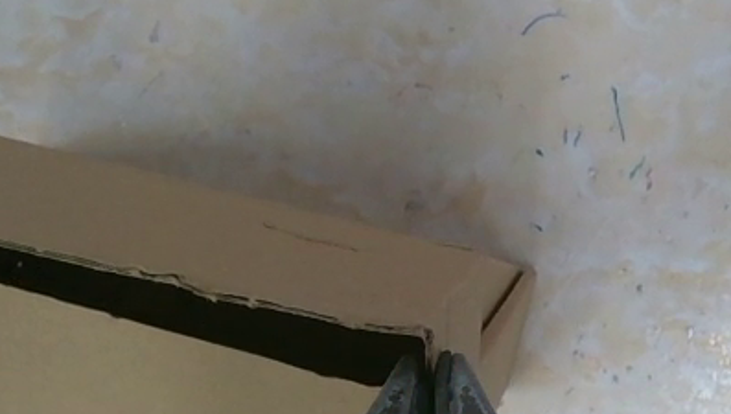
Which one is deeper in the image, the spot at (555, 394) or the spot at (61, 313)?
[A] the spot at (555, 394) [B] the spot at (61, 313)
[A]
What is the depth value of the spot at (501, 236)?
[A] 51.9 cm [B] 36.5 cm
[B]
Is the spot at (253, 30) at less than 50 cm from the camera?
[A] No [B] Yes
[B]
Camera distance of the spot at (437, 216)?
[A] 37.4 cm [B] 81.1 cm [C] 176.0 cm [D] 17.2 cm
[A]
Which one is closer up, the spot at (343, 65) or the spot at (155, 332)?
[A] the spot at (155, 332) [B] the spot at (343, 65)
[A]
